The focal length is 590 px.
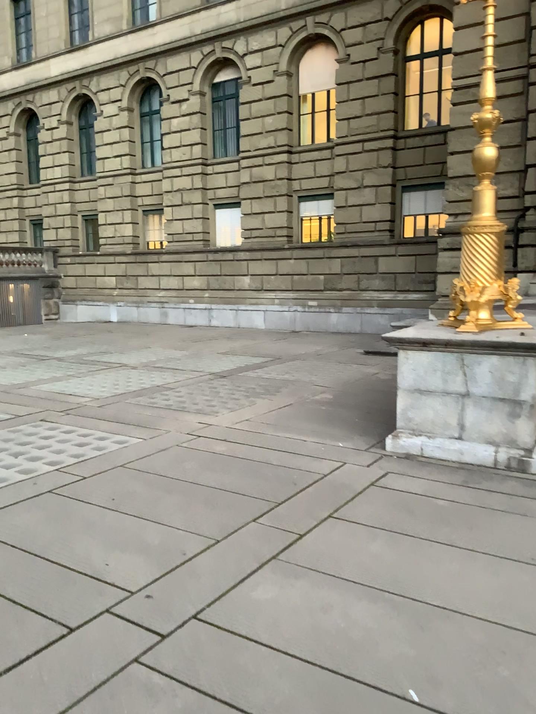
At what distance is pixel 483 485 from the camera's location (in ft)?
15.3

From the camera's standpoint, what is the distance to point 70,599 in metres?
3.07

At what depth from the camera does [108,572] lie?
337 cm

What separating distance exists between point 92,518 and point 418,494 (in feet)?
7.88

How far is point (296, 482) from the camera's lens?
188 inches

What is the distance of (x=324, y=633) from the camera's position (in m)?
2.78

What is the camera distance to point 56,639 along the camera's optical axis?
8.96 ft

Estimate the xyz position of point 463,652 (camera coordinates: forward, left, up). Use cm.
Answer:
(263, -87, -135)

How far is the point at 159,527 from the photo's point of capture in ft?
13.0

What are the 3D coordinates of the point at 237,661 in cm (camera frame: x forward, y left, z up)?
(258, 13, -136)

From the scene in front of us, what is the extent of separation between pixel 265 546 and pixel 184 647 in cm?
107

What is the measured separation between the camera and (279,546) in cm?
368

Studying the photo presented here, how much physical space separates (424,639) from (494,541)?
1.22 metres

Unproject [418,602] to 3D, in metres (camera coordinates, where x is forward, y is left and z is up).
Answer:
(3.04, -0.78, -1.30)

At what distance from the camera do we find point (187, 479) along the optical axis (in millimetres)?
4855
